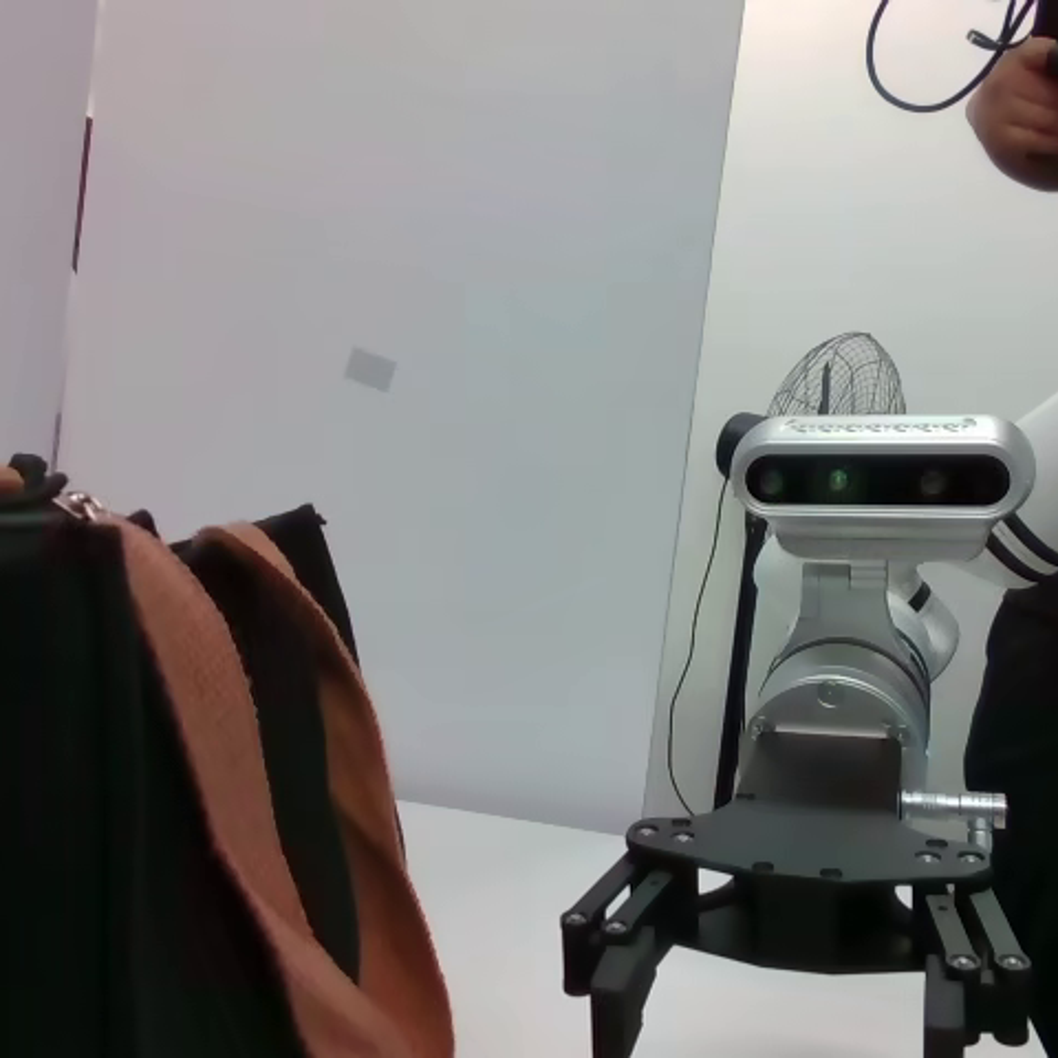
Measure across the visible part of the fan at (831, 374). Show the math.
Physical size ≈ 20.5 cm
Edges: (787, 375), (897, 373)
Size in the image = √((897 − 787)² + (375 − 373)²) = 110 px
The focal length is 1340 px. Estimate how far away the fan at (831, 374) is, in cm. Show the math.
Depth = focal length × physical size / size in the image = 1340 × 20.5 / 110 = 249.7 cm
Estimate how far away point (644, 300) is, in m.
0.858
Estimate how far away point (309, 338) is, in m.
0.866
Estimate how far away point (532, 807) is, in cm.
88.3
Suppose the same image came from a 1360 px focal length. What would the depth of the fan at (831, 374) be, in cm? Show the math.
Depth = focal length × physical size / size in the image = 1360 × 20.5 / 110 = 253.5 cm
